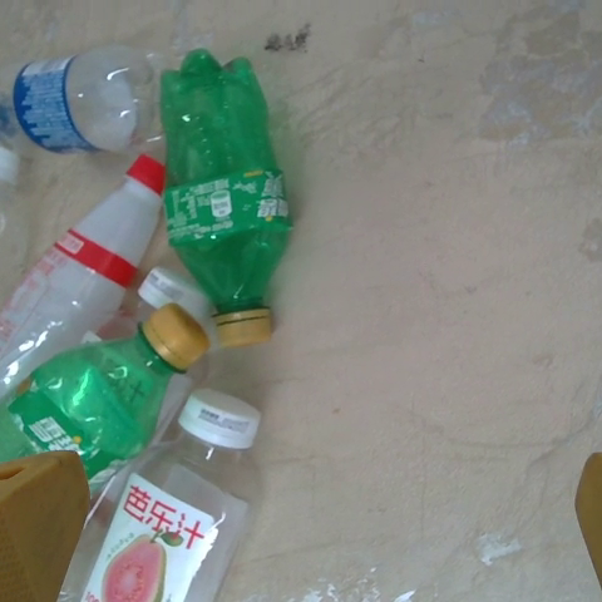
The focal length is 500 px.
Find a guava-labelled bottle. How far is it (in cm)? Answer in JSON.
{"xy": [164, 542], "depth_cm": 23.7}
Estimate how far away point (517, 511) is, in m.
0.24
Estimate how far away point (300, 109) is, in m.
0.30
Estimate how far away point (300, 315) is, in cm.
28.3
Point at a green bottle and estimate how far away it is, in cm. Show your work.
Position in the image: (228, 225)
Endpoints: (197, 51), (250, 343)
Apparent size = sqrt((250 - 197)^2 + (343 - 51)^2) = 297 px
True size: about 15.7 cm
Distance from the camera = focal length * true size / apparent size = 500 * 15.7 / 297 = 26.4 cm
